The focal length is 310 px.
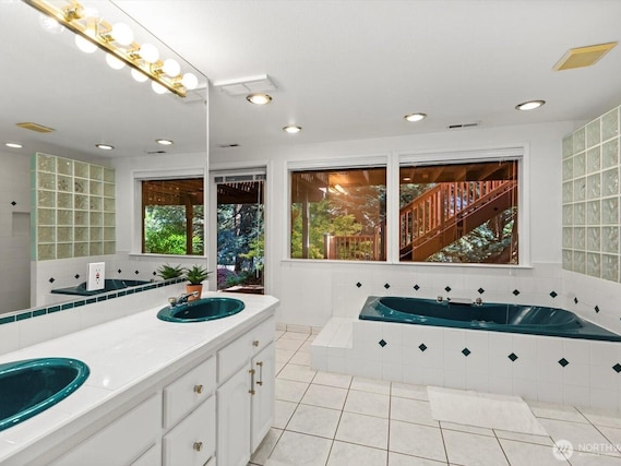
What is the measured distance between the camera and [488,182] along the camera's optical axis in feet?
11.3

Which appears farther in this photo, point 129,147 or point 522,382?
point 522,382

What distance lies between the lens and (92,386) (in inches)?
34.1

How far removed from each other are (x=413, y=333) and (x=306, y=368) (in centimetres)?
103

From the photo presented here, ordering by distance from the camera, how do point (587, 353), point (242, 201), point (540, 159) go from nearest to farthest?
1. point (587, 353)
2. point (540, 159)
3. point (242, 201)

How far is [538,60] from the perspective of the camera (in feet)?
6.27

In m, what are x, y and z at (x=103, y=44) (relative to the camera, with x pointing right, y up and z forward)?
(-1.01, 0.91, 1.49)

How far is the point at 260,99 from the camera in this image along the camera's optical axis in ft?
8.08

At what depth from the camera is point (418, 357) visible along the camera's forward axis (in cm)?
270

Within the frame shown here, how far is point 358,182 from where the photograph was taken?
3794 millimetres

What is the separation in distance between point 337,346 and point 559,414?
1668mm

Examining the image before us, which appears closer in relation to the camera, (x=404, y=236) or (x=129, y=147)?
(x=129, y=147)

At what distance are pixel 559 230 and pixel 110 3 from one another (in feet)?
12.9

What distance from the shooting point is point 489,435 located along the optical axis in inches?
79.8

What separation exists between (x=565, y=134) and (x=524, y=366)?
2.21 meters

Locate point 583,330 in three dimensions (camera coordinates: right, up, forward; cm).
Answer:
(211, -75, 246)

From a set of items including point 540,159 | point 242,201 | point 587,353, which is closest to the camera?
point 587,353

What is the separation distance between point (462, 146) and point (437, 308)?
5.66ft

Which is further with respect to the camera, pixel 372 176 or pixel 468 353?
pixel 372 176

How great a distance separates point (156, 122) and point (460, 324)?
108 inches

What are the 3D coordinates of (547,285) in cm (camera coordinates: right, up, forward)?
(235, -52, 316)

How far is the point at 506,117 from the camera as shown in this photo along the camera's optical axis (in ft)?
9.57

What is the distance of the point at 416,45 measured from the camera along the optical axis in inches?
68.7
